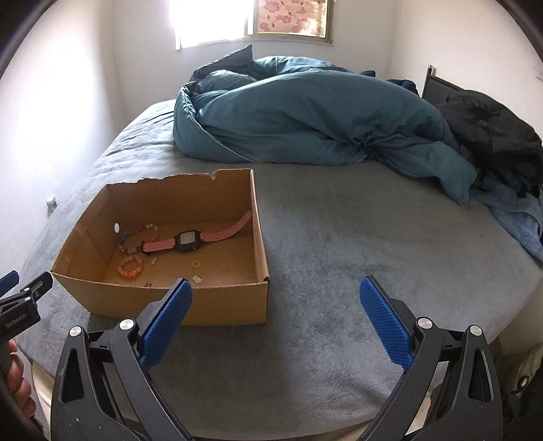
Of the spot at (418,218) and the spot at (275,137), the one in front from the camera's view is the spot at (418,218).
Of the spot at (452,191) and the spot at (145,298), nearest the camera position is the spot at (145,298).
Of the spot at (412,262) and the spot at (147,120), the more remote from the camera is the spot at (147,120).
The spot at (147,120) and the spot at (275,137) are 31 inches apart.
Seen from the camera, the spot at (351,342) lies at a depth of 9 inches.
